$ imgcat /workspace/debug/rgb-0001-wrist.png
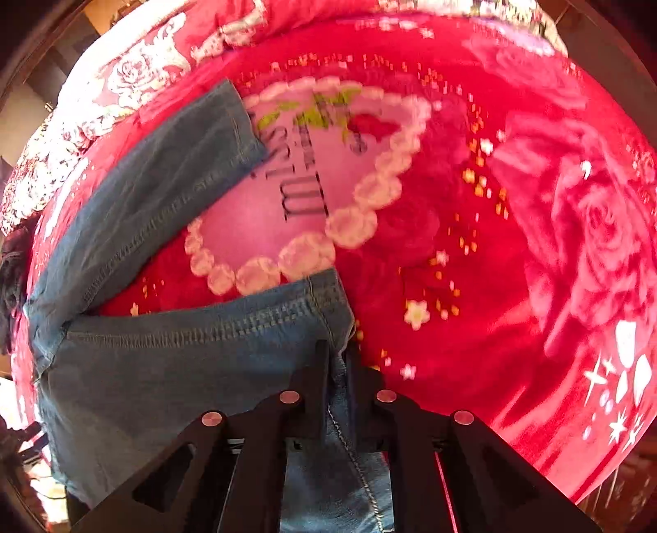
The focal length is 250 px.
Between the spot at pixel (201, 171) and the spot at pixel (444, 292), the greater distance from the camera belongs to the spot at pixel (201, 171).
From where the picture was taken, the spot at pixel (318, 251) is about 14.2 cm away.
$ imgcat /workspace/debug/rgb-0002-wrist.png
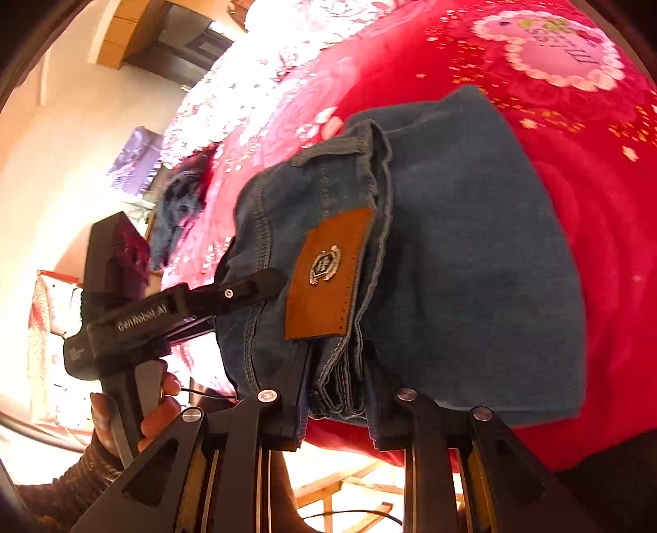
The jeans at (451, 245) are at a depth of 12.5 cm.
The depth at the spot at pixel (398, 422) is 7.1 cm.
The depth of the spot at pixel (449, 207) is 13.0 cm.
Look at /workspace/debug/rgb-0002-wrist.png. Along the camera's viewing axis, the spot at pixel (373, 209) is 13.4 cm out.
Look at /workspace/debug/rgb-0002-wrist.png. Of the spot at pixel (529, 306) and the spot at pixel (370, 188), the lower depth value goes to the spot at pixel (529, 306).
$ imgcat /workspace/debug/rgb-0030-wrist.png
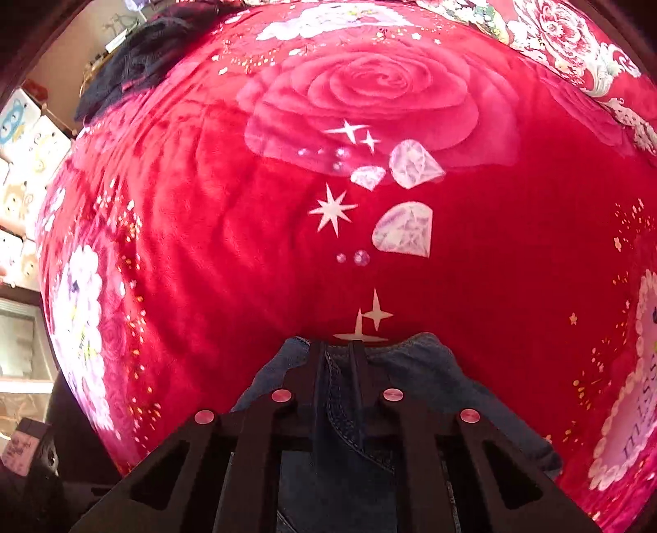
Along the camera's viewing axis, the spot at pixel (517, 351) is 11.5 cm out.
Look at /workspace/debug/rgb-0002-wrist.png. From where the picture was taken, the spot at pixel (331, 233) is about 14.1 cm away.
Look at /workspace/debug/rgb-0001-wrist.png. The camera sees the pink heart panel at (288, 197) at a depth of 15.7 cm.
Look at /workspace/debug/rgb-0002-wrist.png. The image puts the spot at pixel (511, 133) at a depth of 11.4 cm.
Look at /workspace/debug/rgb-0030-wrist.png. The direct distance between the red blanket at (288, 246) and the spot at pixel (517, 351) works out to 14.9 cm.
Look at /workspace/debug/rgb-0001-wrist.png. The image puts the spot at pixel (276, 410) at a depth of 7.1 cm.
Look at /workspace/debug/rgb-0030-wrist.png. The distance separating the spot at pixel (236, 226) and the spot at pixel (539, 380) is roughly 21.7 cm.
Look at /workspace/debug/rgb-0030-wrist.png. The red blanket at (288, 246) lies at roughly 14.5 cm from the camera.
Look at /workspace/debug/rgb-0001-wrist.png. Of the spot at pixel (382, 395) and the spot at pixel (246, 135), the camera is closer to the spot at pixel (382, 395).
